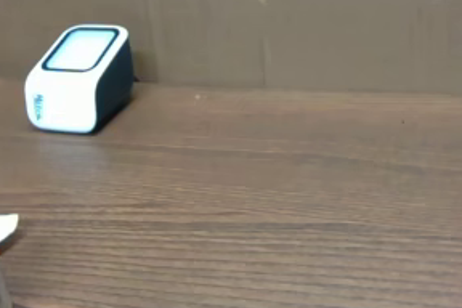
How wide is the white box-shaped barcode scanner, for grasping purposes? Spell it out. twelve centimetres
